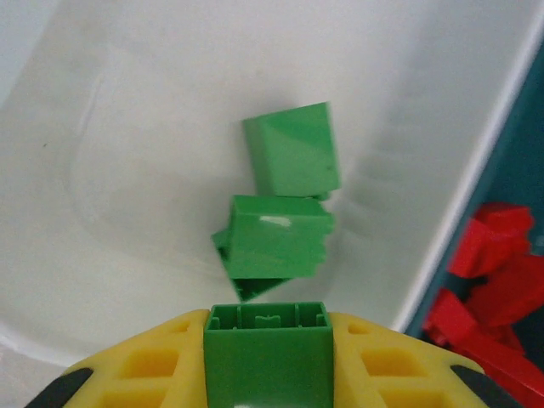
[request] depth of the white tub seen at (145, 188)
Measure in centimeters.
[reply] ~15.8 centimeters.
[request] Report the depth value at the green lego seen at (265, 352). Measure in centimeters.
[reply] ~7.7 centimeters.
[request] Of the two, the spot at pixel (43, 202) and the spot at pixel (492, 283), which one is farther back?
[reply] The spot at pixel (492, 283).
[request] I need to know if the spot at pixel (431, 125) is closer than 30 centimeters to the camera.
[reply] Yes.
[request] What is the distance between the camera and the spot at pixel (47, 242)? Measure in centimeters.
[reply] ~15.1 centimeters.
[request] What's the z-distance of the spot at pixel (182, 310) from the camera? Measure in centimeters.
[reply] ~17.6 centimeters.
[request] Please give distance of the spot at pixel (113, 164) from the green lego seen at (265, 352). Measure in centimeters.
[reply] ~11.5 centimeters.
